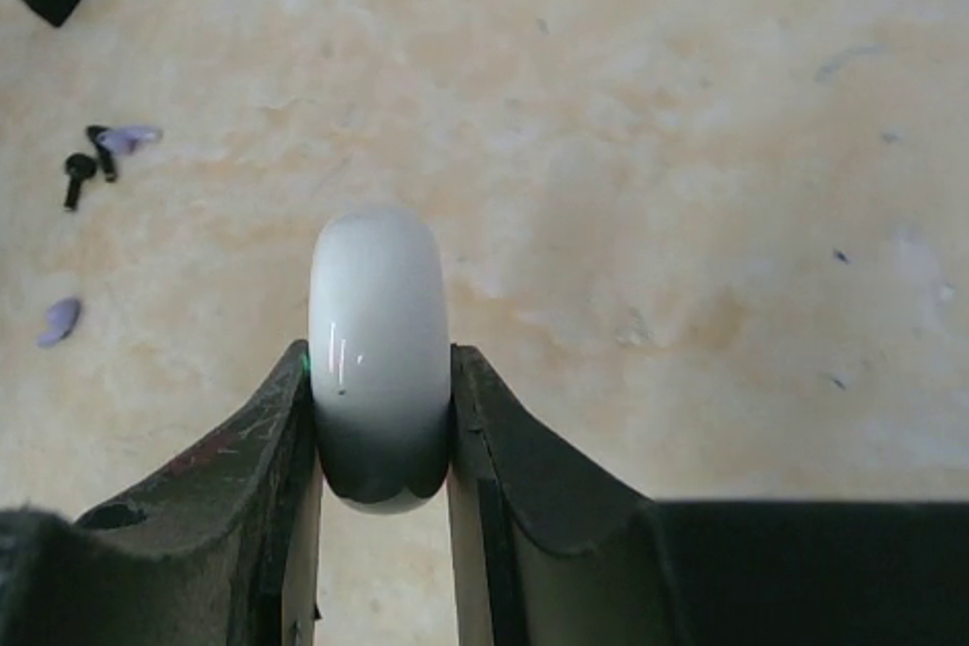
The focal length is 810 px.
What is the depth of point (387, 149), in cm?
32.4
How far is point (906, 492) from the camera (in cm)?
19.9
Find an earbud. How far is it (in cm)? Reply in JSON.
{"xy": [379, 328], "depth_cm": 12.3}
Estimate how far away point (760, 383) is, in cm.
22.5
